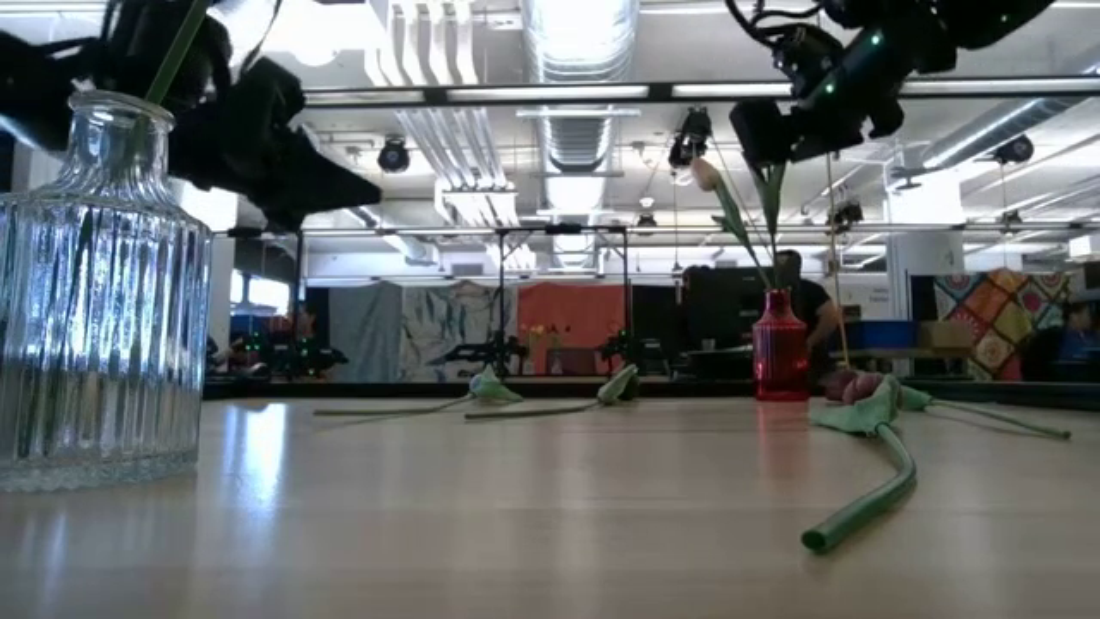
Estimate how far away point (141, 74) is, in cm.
43.2
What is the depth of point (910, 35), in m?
0.444
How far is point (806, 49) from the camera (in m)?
0.542
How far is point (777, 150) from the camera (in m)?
0.542
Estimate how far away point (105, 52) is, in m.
0.414
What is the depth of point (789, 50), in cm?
53.7
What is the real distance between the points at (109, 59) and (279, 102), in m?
0.146
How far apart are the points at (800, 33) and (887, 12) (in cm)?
10.9
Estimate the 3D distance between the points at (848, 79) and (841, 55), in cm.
2.4
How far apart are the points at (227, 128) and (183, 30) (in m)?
0.139
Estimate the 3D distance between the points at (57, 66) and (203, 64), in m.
0.093
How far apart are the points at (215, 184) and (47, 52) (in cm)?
12.9
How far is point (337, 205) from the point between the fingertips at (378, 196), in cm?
3.5
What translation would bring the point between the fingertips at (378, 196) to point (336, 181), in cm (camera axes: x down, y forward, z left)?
-0.9, -2.1, 2.9
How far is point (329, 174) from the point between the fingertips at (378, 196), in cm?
4.3
